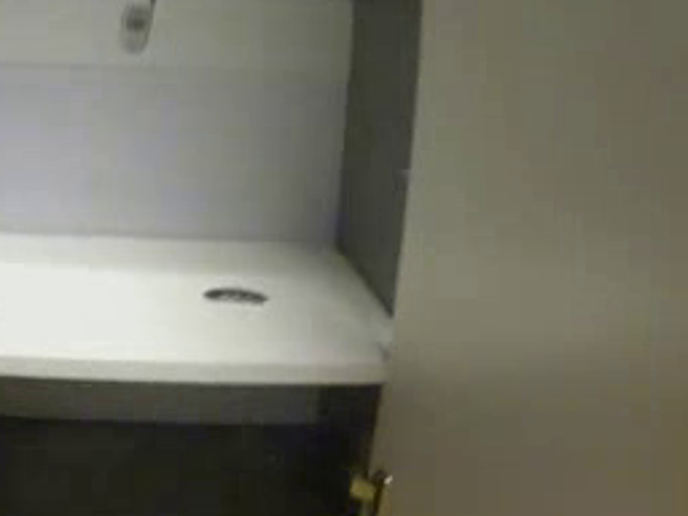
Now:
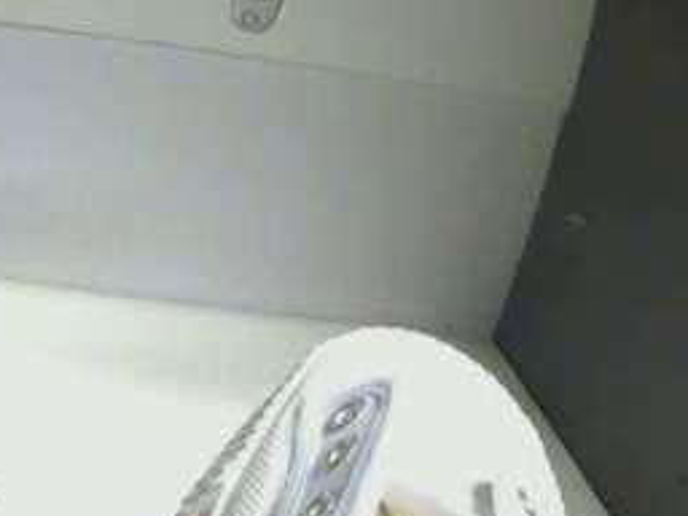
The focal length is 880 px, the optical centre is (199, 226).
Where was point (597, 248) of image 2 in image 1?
[367, 153]
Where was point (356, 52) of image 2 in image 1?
[202, 57]
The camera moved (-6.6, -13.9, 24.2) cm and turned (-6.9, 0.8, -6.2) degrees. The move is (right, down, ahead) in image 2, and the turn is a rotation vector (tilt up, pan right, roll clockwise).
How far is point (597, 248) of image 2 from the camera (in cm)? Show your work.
In image 1: (367, 153)
Lens distortion: too large to triangulate
Depth ~ 39.5 cm
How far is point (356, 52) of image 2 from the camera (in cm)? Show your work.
In image 1: (202, 57)
Lens distortion: too large to triangulate
Depth ~ 43.8 cm
